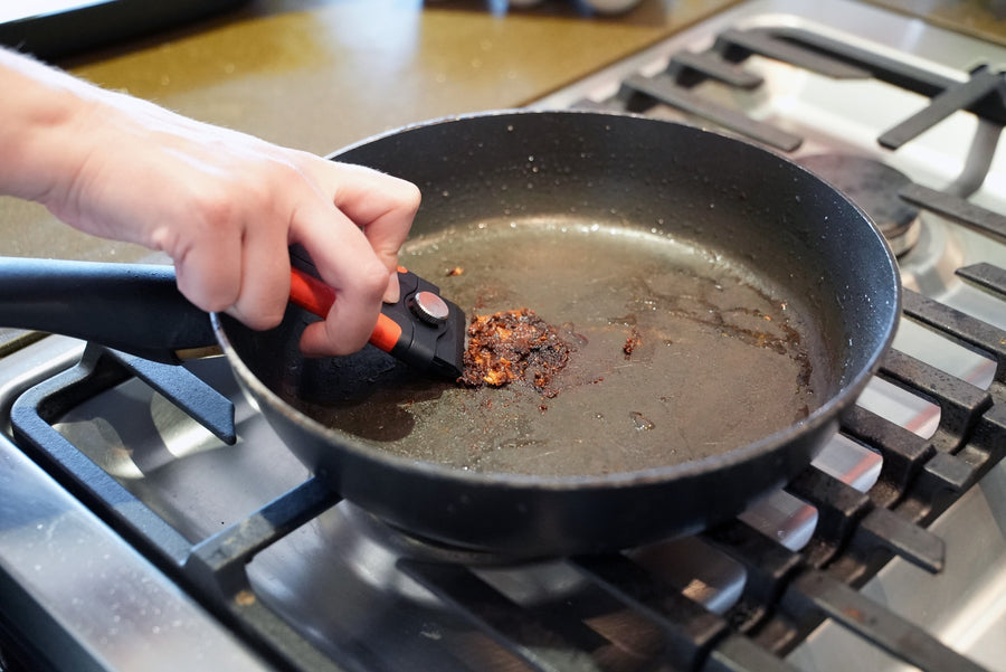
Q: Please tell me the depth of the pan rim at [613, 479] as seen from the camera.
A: I'd say 21.1 inches.
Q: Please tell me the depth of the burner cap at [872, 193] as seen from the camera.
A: I'd say 32.1 inches.
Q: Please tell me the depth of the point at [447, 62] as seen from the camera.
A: I'd say 38.1 inches.
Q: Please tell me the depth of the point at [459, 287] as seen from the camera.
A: I'd say 30.1 inches.
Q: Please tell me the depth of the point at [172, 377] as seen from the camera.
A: I'd say 26.4 inches.
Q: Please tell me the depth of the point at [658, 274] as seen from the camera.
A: I'd say 30.5 inches.
